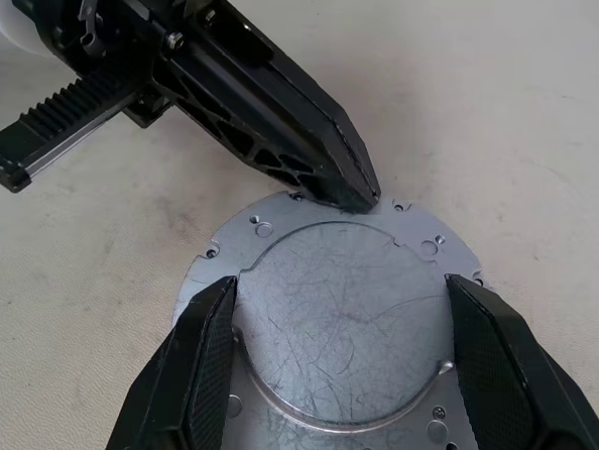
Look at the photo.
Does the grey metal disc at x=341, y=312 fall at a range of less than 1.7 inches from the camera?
No.
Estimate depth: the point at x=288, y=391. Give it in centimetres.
9.2 centimetres.
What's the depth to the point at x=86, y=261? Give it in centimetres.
14.2 centimetres.
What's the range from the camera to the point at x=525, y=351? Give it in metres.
0.072 metres.
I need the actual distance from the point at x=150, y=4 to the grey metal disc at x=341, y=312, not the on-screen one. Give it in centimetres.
9.0 centimetres.
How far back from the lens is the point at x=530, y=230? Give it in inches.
6.1 inches.
